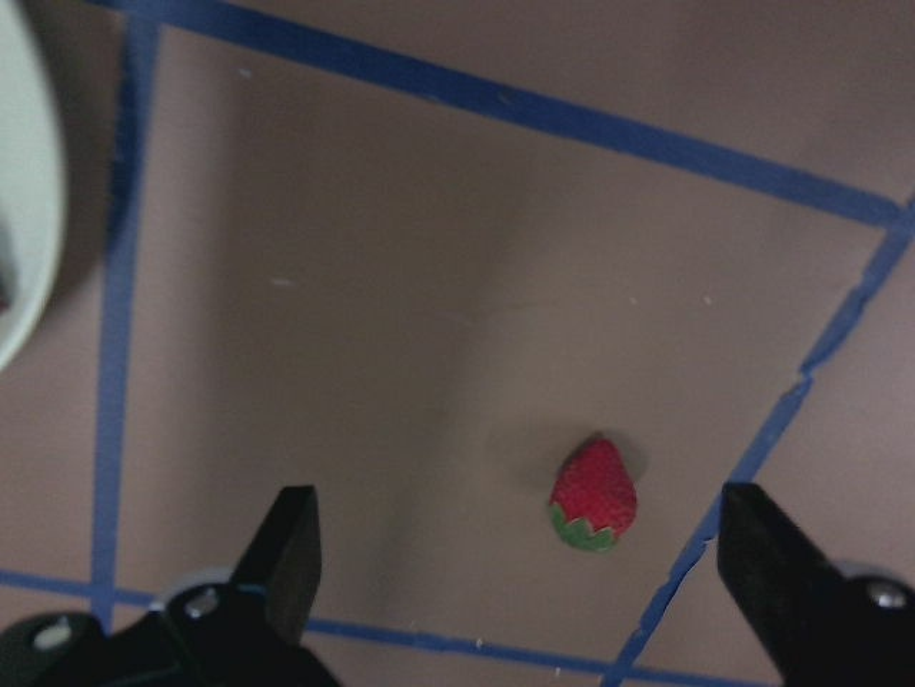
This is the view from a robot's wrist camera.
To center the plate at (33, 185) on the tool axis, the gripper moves one hundred twenty-nine millimetres left and seventy-five millimetres up.
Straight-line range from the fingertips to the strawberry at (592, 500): eighty-five millimetres.
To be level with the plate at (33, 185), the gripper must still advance thirty-two millimetres.
